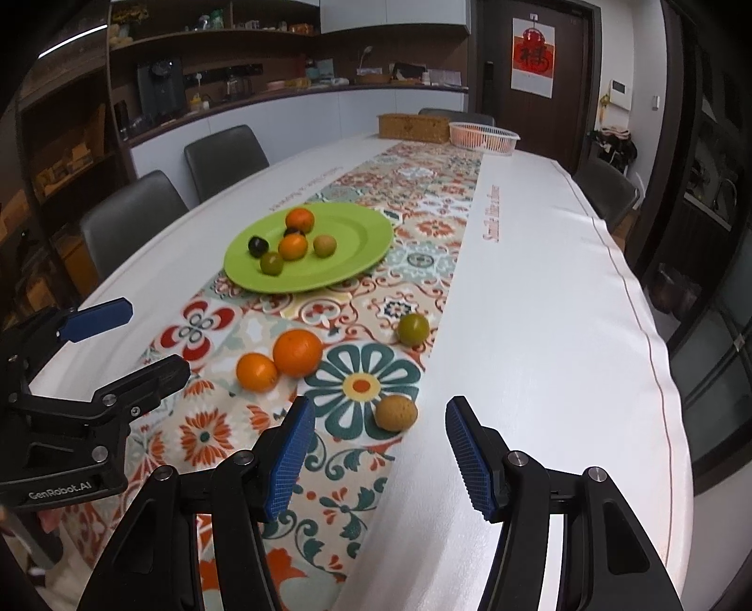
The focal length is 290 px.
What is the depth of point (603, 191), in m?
0.500
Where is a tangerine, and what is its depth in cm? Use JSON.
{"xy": [299, 351], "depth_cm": 20.9}
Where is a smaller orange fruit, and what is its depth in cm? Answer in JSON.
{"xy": [257, 374], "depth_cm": 20.2}
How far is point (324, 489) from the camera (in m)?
0.165
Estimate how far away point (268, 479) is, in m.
0.068
